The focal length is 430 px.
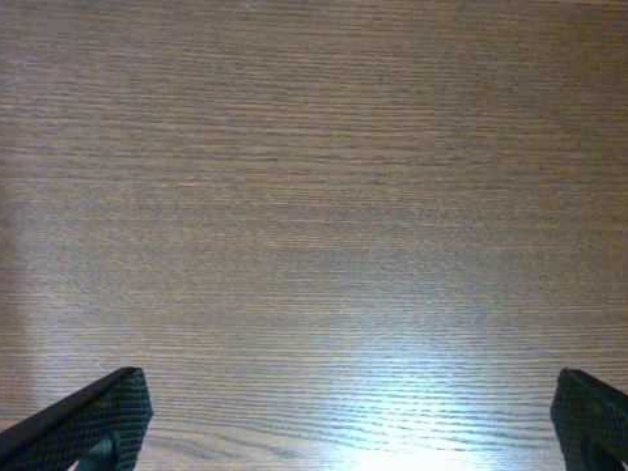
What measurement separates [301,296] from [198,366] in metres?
0.076

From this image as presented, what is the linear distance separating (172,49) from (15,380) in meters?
0.213

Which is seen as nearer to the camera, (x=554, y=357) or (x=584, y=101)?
(x=584, y=101)

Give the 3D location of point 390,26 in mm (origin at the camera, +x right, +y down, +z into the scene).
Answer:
(43, -115, 230)

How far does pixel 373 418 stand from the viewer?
0.865 feet

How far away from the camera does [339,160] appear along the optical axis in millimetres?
241

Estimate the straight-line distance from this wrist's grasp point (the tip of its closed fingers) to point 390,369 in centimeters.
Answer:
17.6

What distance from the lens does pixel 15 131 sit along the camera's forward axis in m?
0.242

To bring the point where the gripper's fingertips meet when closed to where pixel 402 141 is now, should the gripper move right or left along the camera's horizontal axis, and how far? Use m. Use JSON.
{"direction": "right", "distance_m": 0.044}

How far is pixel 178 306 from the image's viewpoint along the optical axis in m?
0.255

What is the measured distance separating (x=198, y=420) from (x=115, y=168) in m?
0.157

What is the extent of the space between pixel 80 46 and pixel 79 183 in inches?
2.89

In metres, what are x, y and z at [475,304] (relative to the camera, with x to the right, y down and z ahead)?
(0.099, 0.042, 0.252)

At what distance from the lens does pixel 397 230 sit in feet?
0.809

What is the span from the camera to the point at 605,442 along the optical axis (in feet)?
0.239

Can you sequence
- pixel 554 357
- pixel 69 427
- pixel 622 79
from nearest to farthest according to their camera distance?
pixel 69 427, pixel 622 79, pixel 554 357

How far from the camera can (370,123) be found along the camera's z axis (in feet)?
0.781

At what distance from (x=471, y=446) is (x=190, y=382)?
18.2cm

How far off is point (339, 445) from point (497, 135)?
0.213 metres

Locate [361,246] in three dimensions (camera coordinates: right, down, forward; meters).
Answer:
(0.029, 0.007, 0.248)

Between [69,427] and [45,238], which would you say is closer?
[69,427]

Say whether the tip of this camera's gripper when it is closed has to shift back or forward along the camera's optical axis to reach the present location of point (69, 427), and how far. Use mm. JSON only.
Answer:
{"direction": "back", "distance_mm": 22}

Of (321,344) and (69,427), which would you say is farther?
(321,344)

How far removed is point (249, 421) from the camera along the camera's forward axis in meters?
0.265

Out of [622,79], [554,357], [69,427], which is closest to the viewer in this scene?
[69,427]

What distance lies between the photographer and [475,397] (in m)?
0.261

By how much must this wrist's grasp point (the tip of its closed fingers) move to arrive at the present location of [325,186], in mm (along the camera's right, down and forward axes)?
(0, -63, 149)
